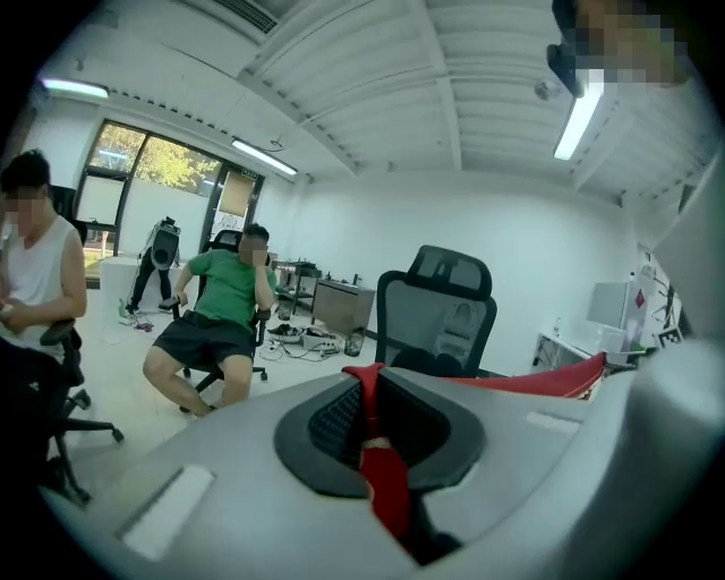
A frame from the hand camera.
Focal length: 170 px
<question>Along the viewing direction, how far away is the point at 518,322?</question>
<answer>Approx. 1.60 meters</answer>
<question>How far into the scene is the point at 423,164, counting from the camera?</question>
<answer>Approx. 2.22 meters</answer>
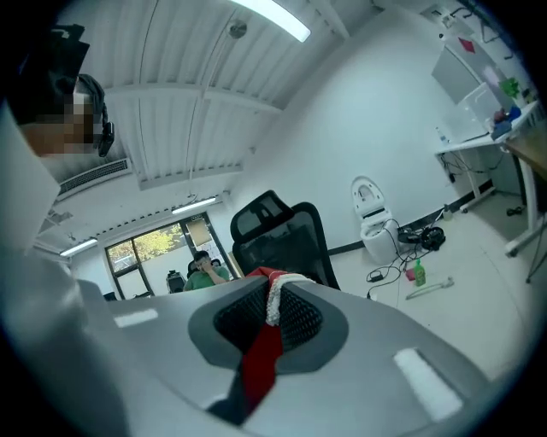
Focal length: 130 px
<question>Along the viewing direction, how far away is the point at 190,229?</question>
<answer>Approx. 3.64 meters</answer>
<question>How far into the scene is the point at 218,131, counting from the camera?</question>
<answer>Approx. 1.95 meters</answer>
